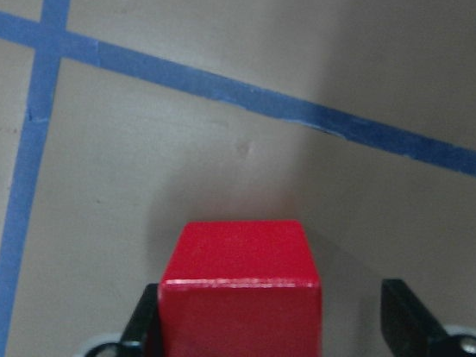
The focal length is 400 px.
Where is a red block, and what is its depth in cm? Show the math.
Location: (240, 288)
Edge pixels: (159, 288), (320, 288)
Size in the image = 320 − 159 = 161 px
True size ≈ 4.8 cm
Distance = focal length × true size ÷ size in the image = 400 × 4.8 ÷ 161 = 11.9 cm
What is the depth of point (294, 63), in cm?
15.4
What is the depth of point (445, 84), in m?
0.154
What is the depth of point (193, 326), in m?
0.121
